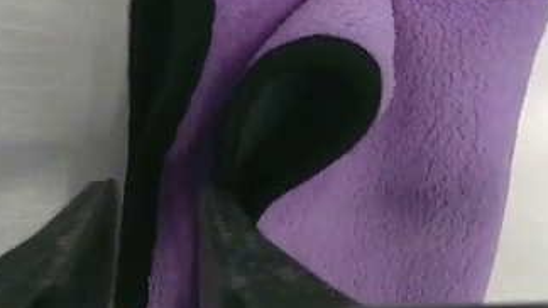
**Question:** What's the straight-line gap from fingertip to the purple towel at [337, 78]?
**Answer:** My estimate: 49 mm.

